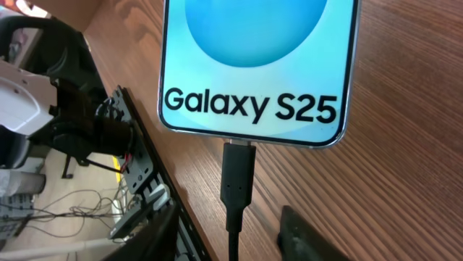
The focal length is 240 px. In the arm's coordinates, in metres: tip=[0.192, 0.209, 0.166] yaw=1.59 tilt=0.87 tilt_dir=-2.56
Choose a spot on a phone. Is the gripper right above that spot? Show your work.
Phone: pixel (257, 60)
Spot straight below the gripper: (228, 216)
Offset right in the picture ≈ 0.024 m
Offset up in the picture ≈ 0.053 m
Picture right, in the arm's axes = (cos(yaw), sin(yaw)) = (cos(1.59), sin(1.59)) = (-0.019, 1.000)
Picture up, in the arm's axes = (-sin(yaw), cos(yaw)) = (-1.000, -0.019)
Move = offset right · picture right + offset up · picture up = 0.024 · (-0.019, 1.000) + 0.053 · (-1.000, -0.019) = (-0.053, 0.023) m
Goal = tip + move = (0.192, 0.209) + (-0.053, 0.023) = (0.139, 0.232) m
Length of the move = √((-0.053)² + 0.023²) = 0.058 m
Lined up (within 0.02 m)? 0.058 ≥ 0.02, so no
